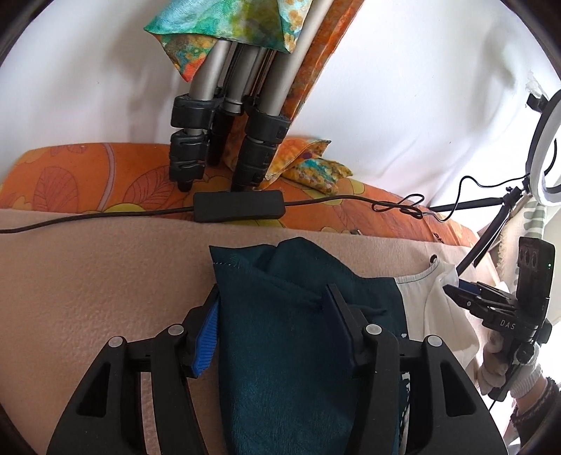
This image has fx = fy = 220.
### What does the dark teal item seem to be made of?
Fabric

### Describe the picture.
Black gripper jaws reach toward a dark teal garment on a beige surface, with a light cloth beside it, a gloved hand holding another black device at the right, and orange leaf-patterned fabric behind.

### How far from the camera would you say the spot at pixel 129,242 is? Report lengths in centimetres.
11.7 cm.

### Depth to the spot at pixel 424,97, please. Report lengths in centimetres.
16.2 cm.

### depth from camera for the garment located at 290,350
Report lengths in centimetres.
10.2 cm.

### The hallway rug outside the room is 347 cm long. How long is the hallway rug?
347 cm

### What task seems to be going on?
Handling or folding clothes

